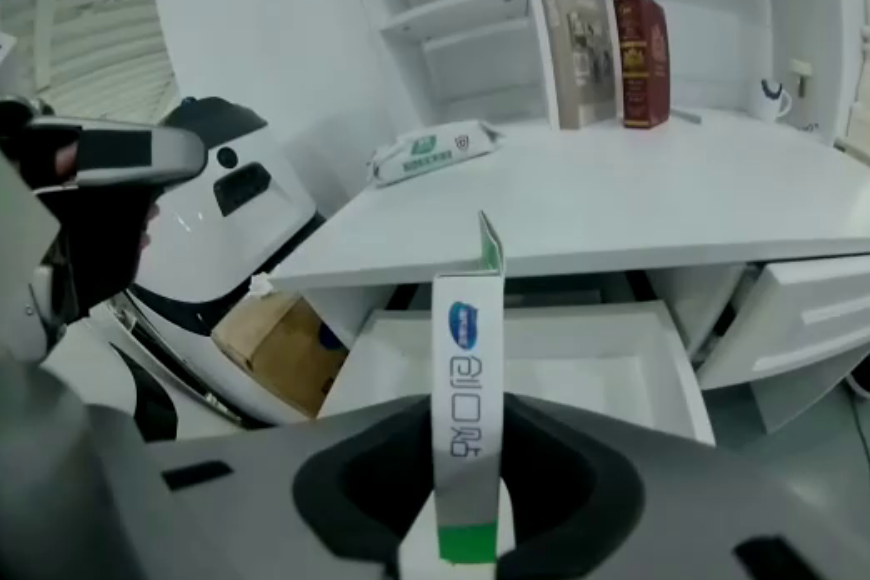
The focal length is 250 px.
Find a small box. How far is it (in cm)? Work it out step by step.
Position in the image: (469, 379)
Opposite edges: (430, 388), (504, 388)
Size in pixels = 504 - 430 = 74 px
Actual size ≈ 2.7 cm
Distance = focal length · actual size / size in pixels = 250 · 2.7 / 74 = 9.1 cm
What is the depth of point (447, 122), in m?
0.621
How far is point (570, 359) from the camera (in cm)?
28.1
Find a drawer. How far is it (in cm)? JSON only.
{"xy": [585, 354], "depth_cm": 27.1}
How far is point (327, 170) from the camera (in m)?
0.814
